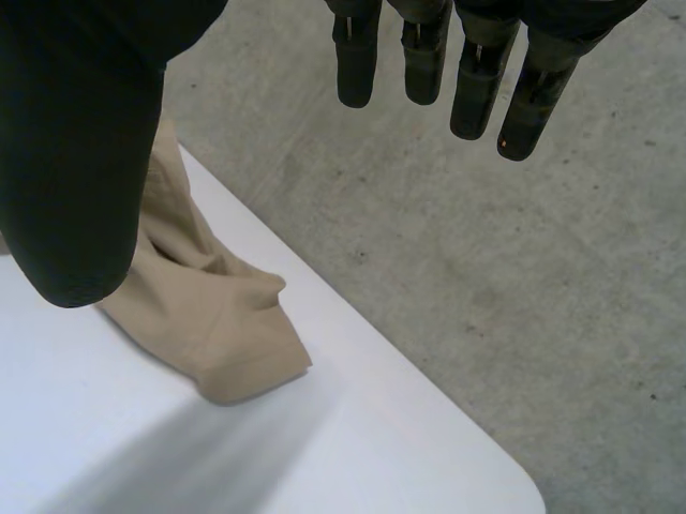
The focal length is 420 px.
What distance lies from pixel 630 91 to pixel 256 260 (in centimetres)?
53.9

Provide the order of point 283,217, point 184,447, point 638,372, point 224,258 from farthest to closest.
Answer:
point 283,217
point 638,372
point 224,258
point 184,447

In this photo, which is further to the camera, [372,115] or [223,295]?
[372,115]

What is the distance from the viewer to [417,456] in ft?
1.664

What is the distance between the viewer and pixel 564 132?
1.815 feet

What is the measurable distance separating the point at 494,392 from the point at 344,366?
250mm

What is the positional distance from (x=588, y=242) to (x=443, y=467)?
0.351 m

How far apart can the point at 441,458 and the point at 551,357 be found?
22.0cm

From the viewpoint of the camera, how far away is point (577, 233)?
0.567 m

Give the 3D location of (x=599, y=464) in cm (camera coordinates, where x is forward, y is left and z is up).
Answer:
(60.4, -37.6, -30.5)

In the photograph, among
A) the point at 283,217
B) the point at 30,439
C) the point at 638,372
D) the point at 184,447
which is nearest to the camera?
the point at 30,439

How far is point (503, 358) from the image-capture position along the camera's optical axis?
627mm

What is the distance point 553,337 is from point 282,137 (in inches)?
20.24

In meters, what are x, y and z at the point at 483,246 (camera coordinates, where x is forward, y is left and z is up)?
(0.611, -0.210, 0.010)

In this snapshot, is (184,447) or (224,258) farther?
(224,258)

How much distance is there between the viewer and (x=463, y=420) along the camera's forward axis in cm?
63.5

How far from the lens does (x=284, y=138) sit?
0.691 metres

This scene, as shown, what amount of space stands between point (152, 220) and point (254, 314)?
13.7cm

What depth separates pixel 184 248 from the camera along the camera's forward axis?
41.1 centimetres

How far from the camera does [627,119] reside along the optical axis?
0.527 m

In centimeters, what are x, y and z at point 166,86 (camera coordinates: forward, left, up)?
(75.4, 31.0, 30.1)

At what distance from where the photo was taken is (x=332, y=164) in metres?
0.670
